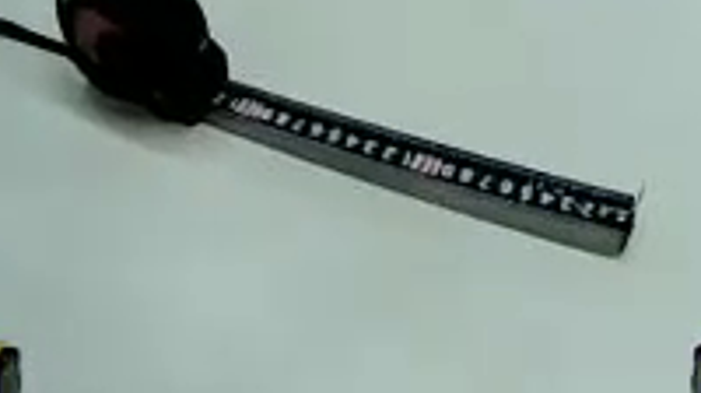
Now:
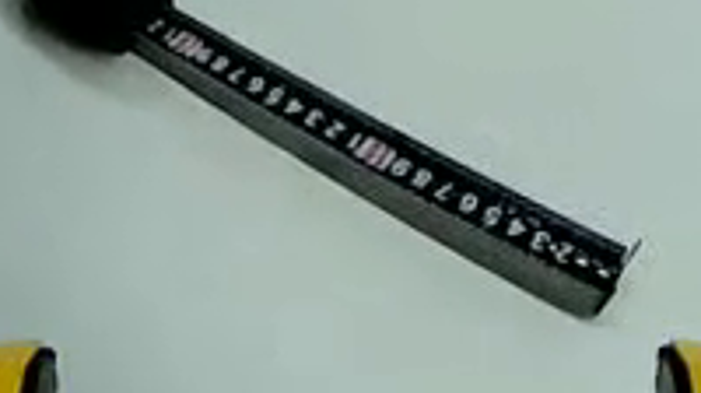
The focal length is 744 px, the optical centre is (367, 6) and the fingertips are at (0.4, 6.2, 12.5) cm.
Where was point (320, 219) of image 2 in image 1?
[378, 227]
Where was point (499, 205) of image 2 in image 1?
[530, 183]
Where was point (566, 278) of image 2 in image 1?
[591, 228]
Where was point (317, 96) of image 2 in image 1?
[368, 129]
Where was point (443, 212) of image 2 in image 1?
[488, 197]
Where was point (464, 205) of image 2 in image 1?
[503, 189]
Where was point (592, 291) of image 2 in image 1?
[614, 234]
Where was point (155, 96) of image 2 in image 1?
[227, 154]
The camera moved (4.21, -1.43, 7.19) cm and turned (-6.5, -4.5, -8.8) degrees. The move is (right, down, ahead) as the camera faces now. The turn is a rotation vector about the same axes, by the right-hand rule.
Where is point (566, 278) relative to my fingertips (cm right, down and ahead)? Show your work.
Match in image 1: (591, 228)
Lens distortion: large, but it has little effect on this depth
Without the rotation = (591, 228) rotated by (6.5, 4.5, 8.8) degrees = (618, 179)
Parallax in y = 179 - 278 = -99 px
Pixels from centre = 179 - 6 = 173 px
Depth = (focal length * move down - pixels from centre * move ahead) / parallax = (744 * (-1.43) - 173 * 7.19) / (-99) = (-1063.92 - 1243.87) / (-99) = -2307.79 / (-99) = 23.3 cm
Right of the camera: about 6.7 cm
Down from the camera: about 9.2 cm
Offset = (right, down, depth) - fingertips = (6.7, 9.2, 23.3) - (0.4, 6.2, 12.5) = (6.3, 3.0, 10.8) cm
Would the fingertips close on that exact spot? no
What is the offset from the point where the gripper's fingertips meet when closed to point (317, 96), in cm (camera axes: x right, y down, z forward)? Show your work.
Match in image 1: (368, 129)
Lens distortion: small
Without the rotation = (368, 129) rotated by (6.5, 4.5, 8.8) degrees = (414, 47)
Parallax in x = 414 - 317 = 97 px
Pixels from centre = 414 - 367 = 47 px
Depth = (focal length * move right - pixels from centre * move ahead) / parallax = (744 * 4.21 - 47 * 7.19) / 97 = (3132.24 - 337.93) / 97 = 2794.31 / 97 = 28.8 cm
Right of the camera = (x - centre x) * depth / focal length = (317 - 367) * 28.8 / 744 = -1.9 cm
Down from the camera = (y - centre y) * depth / focal length = (96 - 6) * 28.8 / 744 = 3.5 cm
Offset = (right, down, depth) - fingertips = (-1.9, 3.5, 28.8) - (0.4, 6.2, 12.5) = (-2.3, -2.7, 16.3) cm
Would the fingertips close on that exact spot? no
